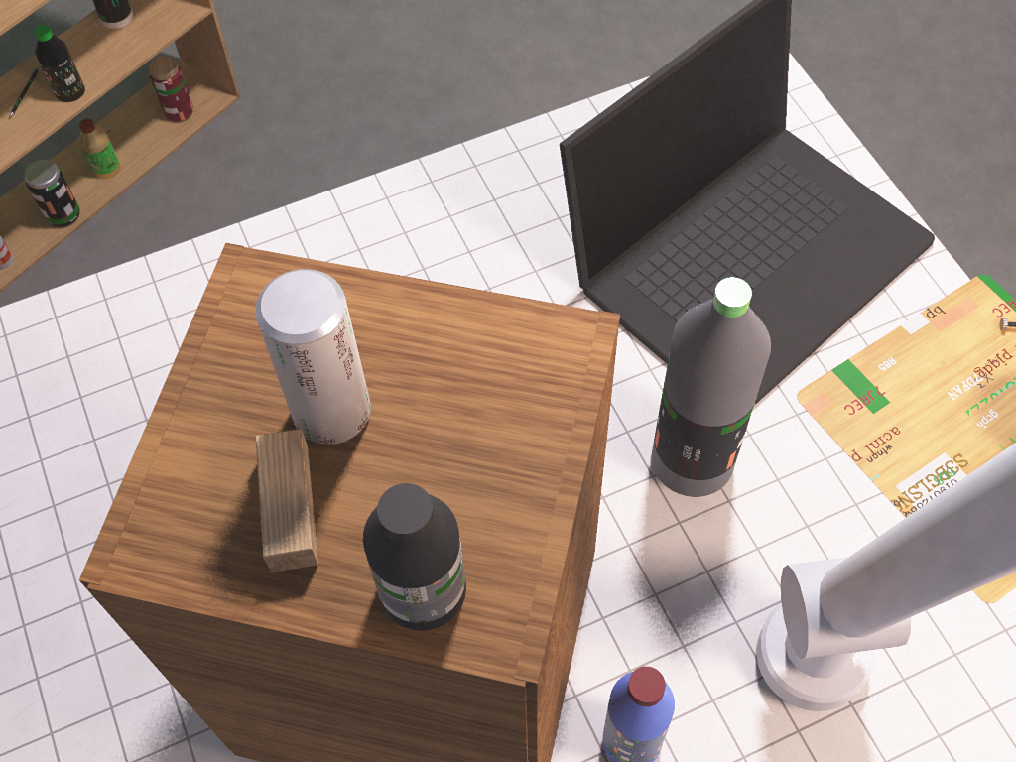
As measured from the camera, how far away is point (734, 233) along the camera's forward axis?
4.669 feet

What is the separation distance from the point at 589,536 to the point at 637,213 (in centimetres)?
46.6

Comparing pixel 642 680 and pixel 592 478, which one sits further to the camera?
pixel 642 680

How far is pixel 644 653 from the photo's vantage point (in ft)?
3.884

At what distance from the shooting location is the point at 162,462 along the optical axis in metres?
0.810

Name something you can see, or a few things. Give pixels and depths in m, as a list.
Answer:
- bottle (638, 716): 1.007 m

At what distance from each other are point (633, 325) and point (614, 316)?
50.5 cm

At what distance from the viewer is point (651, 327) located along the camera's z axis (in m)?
1.360

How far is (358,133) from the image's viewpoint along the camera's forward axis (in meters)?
2.710

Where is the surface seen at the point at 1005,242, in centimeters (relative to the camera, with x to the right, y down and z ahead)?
(103.1, -28.7, 252.1)

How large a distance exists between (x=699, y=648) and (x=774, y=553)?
129mm

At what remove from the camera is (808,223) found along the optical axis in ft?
4.690

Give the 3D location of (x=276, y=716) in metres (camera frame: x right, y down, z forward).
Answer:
(-0.183, 0.265, 0.959)

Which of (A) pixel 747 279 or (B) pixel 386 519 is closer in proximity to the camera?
(B) pixel 386 519

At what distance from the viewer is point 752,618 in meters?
1.199

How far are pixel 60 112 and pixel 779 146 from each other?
1538mm

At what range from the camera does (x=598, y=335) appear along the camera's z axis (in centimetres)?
85.3

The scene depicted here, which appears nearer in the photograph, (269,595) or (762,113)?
(269,595)
